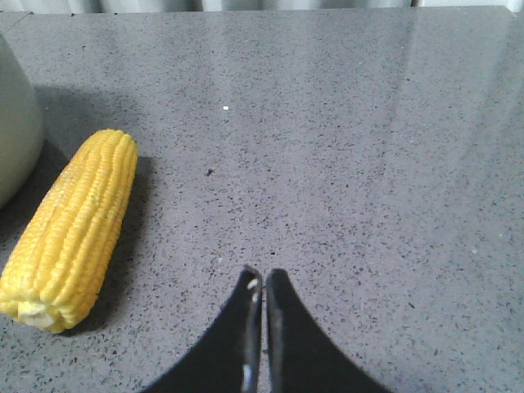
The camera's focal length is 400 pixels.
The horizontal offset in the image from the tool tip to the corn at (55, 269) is 11.0 centimeters left.
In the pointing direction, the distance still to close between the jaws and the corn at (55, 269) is 8.8 centimeters.
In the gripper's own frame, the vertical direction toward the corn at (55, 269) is down.
